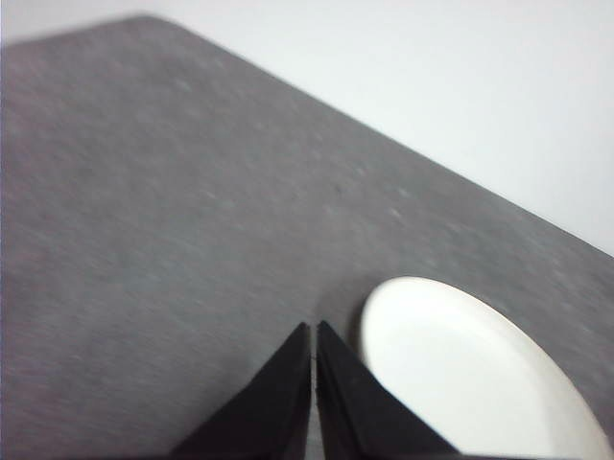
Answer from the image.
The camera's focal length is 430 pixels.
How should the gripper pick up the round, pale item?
Close the jaws gently on its rim and lift it slowly, keeping it level.
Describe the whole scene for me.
A smooth white plate or dish sits at the lower right on a dark grey surface, partly cut off by the edge of the photo. Two dark gripper fingers point up from the bottom, close to its left side. The rest of the surface looks empty, and the background past its far edge is pale.
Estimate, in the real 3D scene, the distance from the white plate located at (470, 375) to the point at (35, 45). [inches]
19.2
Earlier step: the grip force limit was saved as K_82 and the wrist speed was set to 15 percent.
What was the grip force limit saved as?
It was saved as K_82.
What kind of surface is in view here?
It is a plain, dark grey surface with a pale area beyond its far edge.
